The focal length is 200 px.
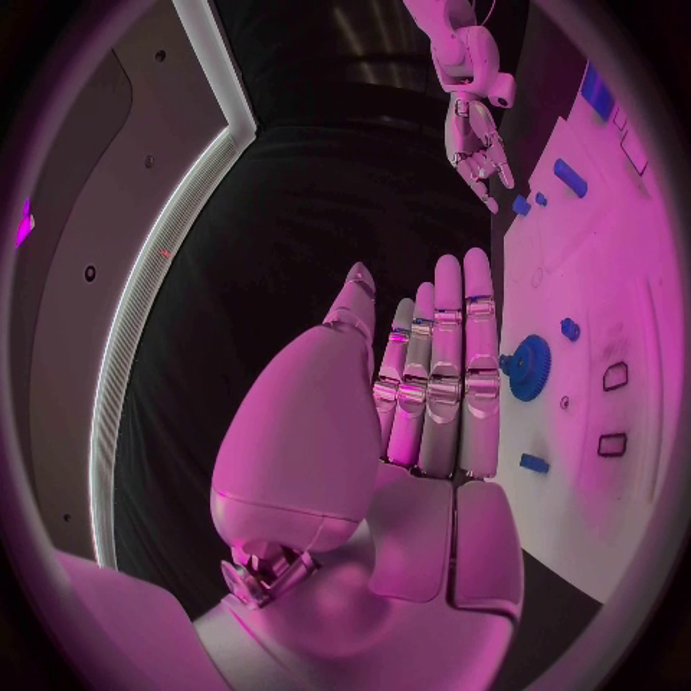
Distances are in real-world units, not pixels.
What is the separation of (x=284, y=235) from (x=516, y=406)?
0.830 meters

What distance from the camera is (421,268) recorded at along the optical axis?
60.8cm

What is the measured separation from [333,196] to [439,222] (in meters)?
0.442

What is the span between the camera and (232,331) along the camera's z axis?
0.660 meters

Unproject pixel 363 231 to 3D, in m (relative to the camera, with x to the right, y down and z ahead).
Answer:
(0.053, -0.337, 0.674)

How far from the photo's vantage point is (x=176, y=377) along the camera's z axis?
2.175ft

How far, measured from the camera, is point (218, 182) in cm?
102.0

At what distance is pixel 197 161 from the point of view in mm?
874

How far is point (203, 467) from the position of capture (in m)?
0.550

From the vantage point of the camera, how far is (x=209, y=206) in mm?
939

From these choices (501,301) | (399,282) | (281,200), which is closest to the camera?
(501,301)

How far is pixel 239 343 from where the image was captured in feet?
2.111

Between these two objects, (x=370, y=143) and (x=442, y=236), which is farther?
(x=370, y=143)

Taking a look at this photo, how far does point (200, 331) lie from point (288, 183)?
68.9cm

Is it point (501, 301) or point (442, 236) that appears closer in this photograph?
point (501, 301)

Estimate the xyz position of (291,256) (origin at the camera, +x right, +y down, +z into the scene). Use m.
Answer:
(-0.217, -0.267, 0.693)

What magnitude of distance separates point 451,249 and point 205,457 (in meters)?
1.075
